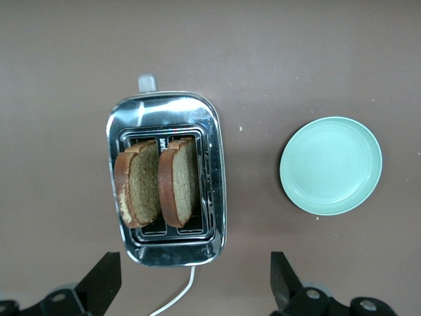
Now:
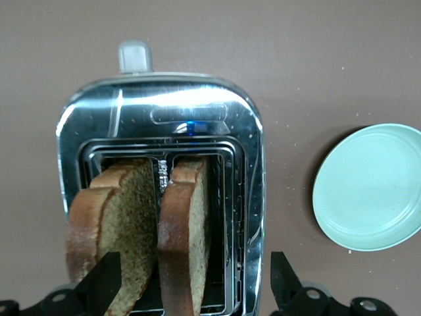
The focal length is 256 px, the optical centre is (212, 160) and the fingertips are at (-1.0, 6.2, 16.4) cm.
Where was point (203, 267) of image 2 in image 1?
[188, 202]
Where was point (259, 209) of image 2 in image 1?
[218, 165]
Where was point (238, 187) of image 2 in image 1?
[205, 154]
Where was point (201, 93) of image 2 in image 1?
[181, 101]
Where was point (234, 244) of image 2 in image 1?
[206, 188]
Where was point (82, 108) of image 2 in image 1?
[119, 112]
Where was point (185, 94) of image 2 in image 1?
[172, 103]
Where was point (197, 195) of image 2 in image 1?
[180, 156]
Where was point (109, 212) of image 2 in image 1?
[134, 163]
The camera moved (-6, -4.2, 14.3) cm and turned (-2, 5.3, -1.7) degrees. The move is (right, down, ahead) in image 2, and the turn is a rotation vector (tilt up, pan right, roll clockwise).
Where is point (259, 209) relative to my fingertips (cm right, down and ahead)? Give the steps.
Match in image 1: (218, 165)
Lens distortion: small
Corrected for the turn = (218, 165) rotated by (2, -5.3, 1.7) degrees = (194, 156)
Shift in x = 194 - 259 = -65 px
Pixels from centre = 194 - 212 = -18 px
Depth = (focal length * move right - pixels from centre * move ahead) / shift = (256 * (-6) - (-18) * 14.3) / (-65) = (-1536 - (-257.4)) / (-65) = -1278.6 / (-65) = 19.7 cm
Right of the camera = (x - centre x) * depth / focal length = (259 - 212) * 19.7 / 256 = 3.6 cm
Down from the camera = (y - centre y) * depth / focal length = (209 - 160) * 19.7 / 256 = 3.8 cm
From the fingertips = (right, down, depth) - fingertips = (3.6, 3.8, 19.7) - (-1.0, 6.2, 16.4) = (4.6, -2.4, 3.3) cm
Between the fingers? no
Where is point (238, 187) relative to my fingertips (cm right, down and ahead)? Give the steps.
Match in image 1: (205, 154)
Lens distortion: small
Corrected for the turn = (205, 154) rotated by (2, -5.3, 1.7) degrees = (181, 144)
Shift in x = 181 - 238 = -57 px
Pixels from centre = 181 - 212 = -31 px
Depth = (focal length * move right - pixels from centre * move ahead) / shift = (256 * (-6) - (-31) * 14.3) / (-57) = (-1536 - (-443.3)) / (-57) = -1092.7 / (-57) = 19.2 cm
Right of the camera = (x - centre x) * depth / focal length = (238 - 212) * 19.2 / 256 = 1.9 cm
Down from the camera = (y - centre y) * depth / focal length = (187 - 160) * 19.2 / 256 = 2.0 cm
From the fingertips = (right, down, depth) - fingertips = (1.9, 2.0, 19.2) - (-1.0, 6.2, 16.4) = (2.9, -4.2, 2.8) cm
Between the fingers? no
